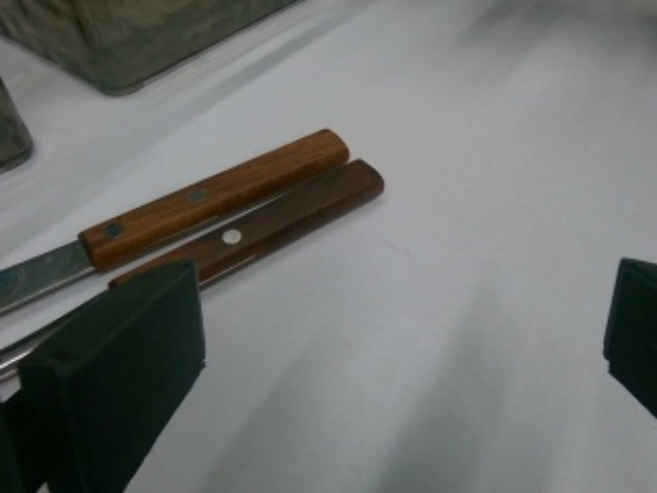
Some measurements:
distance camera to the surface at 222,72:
21.5 centimeters
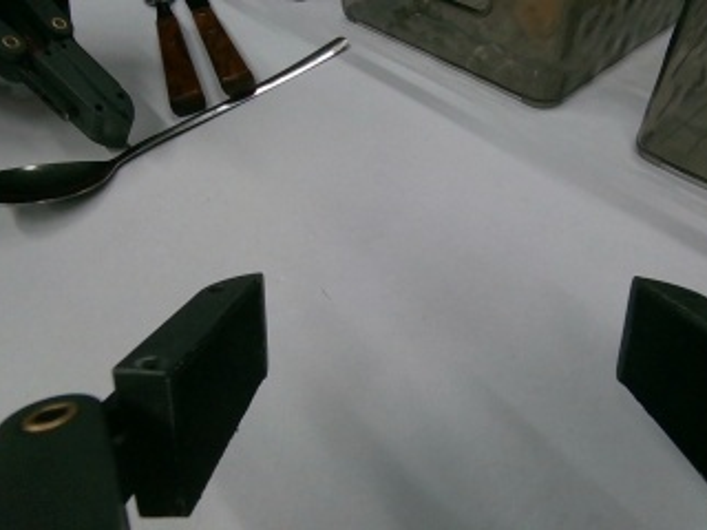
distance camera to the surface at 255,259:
17.4 centimeters
